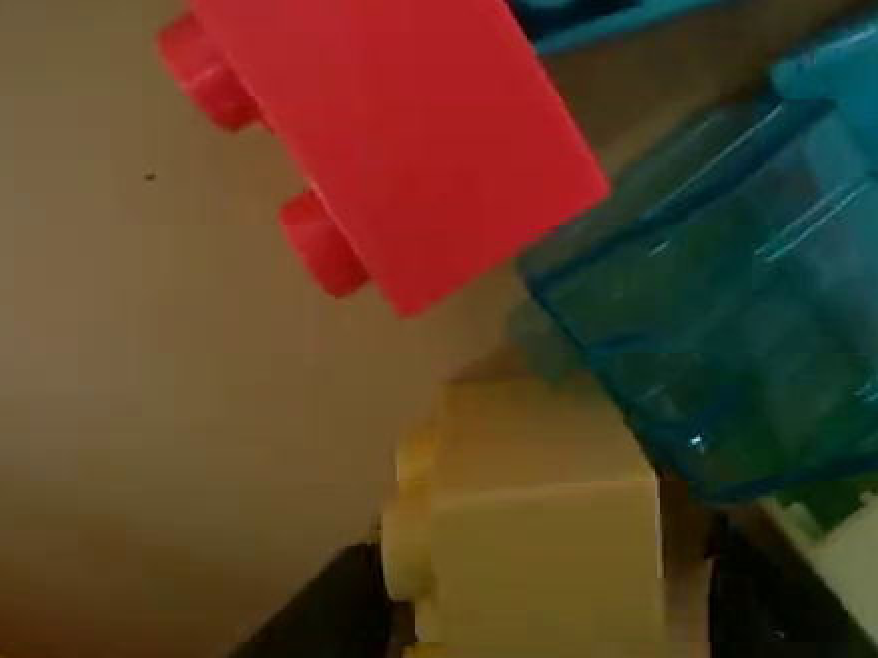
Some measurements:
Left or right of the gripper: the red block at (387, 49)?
left
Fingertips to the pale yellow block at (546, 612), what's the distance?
32 mm
